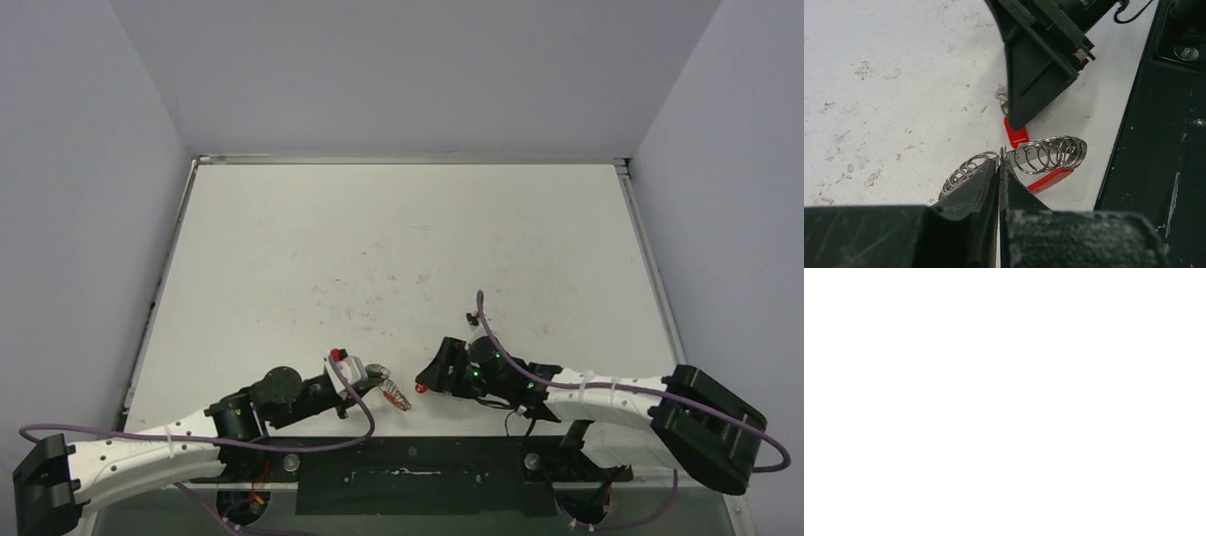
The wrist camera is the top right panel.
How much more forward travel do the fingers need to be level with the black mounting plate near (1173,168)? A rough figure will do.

54 millimeters.

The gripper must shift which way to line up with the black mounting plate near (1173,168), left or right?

Right.

